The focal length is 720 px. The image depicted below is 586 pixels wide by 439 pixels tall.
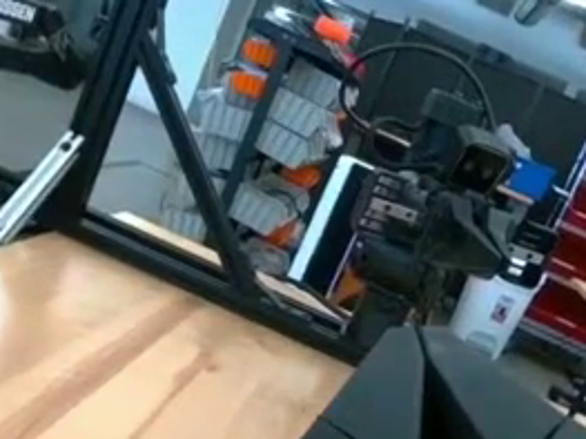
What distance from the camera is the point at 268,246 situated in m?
2.938

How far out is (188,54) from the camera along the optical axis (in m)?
5.174

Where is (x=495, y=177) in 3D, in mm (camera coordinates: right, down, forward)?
(177, -37, 615)

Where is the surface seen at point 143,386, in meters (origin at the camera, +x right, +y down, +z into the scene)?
(-0.108, 0.122, 0.530)

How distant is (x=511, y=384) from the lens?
0.081 meters

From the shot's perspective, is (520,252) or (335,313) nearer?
(520,252)

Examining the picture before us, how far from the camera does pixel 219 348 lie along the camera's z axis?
649 mm

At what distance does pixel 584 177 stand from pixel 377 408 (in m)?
4.040

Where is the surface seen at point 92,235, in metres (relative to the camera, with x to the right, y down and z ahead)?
(-0.209, 0.017, 0.772)

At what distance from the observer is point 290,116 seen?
269.5cm

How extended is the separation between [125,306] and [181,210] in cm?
214.0

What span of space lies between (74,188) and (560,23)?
182.49 inches

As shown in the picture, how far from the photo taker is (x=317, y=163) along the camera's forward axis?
2.961m

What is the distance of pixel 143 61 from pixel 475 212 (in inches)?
14.25

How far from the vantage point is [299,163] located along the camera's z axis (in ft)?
9.006

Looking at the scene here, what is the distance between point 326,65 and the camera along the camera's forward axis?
267.3cm

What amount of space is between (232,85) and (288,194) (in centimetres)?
52.3

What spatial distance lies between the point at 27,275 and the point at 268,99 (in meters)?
2.060

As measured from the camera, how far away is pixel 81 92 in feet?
2.522
